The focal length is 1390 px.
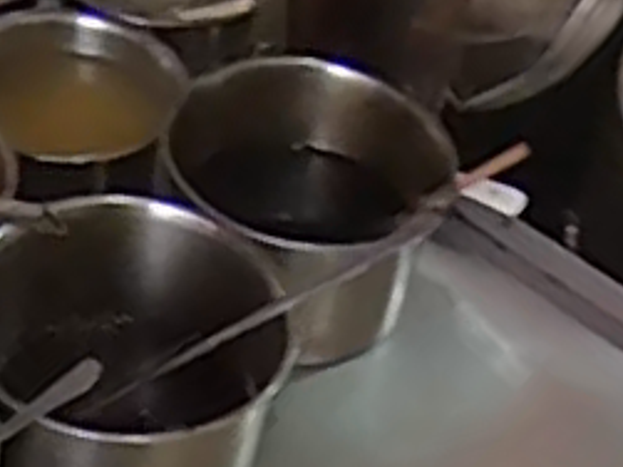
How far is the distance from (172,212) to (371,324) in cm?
14.9

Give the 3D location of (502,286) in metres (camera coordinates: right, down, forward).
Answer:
(0.118, 0.033, 0.859)

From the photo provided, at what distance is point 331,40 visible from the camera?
1325 mm

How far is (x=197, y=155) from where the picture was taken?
76.7cm

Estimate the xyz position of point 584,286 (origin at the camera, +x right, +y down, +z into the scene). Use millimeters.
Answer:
(163, 32, 832)

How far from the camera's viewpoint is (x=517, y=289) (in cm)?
85.4

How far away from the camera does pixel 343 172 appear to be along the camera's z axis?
838 millimetres

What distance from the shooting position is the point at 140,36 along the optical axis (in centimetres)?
82.0

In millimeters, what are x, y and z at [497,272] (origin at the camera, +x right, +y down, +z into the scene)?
(115, 24, 861)

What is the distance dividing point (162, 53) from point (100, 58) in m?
0.037

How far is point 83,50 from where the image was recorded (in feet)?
2.694

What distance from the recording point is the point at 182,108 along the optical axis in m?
0.759

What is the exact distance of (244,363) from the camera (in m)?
0.703

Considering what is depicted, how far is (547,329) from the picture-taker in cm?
84.1
